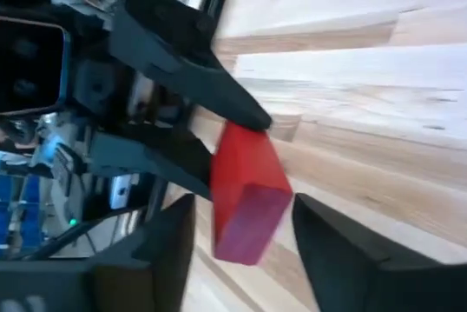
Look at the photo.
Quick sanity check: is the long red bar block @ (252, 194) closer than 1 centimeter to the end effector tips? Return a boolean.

false

